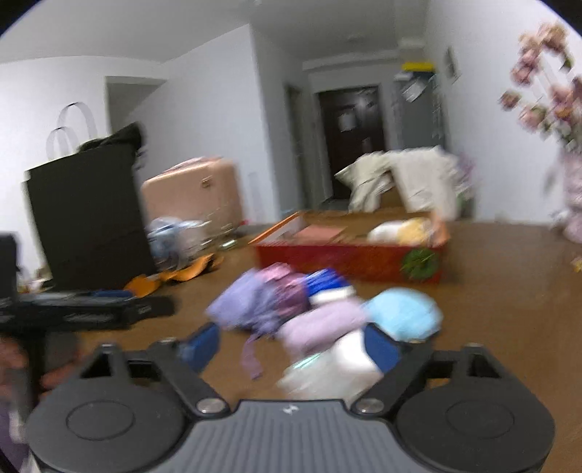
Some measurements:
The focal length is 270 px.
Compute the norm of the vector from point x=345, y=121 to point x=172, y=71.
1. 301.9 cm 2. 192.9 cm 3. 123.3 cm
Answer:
1.
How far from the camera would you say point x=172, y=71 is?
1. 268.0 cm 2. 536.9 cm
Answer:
1.
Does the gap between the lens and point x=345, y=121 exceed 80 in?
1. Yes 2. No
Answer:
1.
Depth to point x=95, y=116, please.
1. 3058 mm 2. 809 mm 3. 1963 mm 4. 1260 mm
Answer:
3.
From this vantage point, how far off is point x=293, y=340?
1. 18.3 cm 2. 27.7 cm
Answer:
2.
